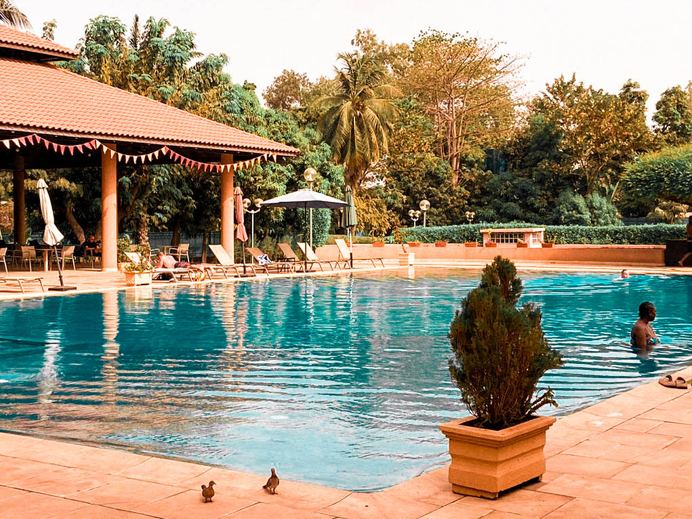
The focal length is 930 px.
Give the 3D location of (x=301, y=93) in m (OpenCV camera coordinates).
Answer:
(-2.77, -10.35, 57.75)

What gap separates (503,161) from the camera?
46.1 metres

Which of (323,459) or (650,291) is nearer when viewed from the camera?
(323,459)

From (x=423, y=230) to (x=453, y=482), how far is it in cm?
3444

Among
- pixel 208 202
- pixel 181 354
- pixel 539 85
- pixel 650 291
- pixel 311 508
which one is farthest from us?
pixel 539 85

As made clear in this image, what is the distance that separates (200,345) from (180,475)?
6.83 m

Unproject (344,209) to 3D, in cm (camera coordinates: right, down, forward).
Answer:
(-6, -177, 3251)

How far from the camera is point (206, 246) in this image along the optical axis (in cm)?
2885

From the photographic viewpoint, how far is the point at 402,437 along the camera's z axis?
7136 millimetres

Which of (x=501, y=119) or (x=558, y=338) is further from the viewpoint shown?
(x=501, y=119)

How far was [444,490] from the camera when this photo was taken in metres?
4.97

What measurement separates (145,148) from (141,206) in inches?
195

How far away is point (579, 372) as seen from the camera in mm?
10151

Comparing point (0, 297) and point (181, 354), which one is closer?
point (181, 354)

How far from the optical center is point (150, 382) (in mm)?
9324

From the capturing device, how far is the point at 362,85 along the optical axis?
146 feet

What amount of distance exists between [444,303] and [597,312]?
2928mm

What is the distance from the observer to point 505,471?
4.80 meters

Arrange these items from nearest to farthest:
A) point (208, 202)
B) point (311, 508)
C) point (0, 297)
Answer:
point (311, 508) → point (0, 297) → point (208, 202)

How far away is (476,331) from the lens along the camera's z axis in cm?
497

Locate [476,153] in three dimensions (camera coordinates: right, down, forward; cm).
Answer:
(650, -528, 4636)

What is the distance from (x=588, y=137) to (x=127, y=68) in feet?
68.4

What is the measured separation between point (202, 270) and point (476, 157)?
25.8 m
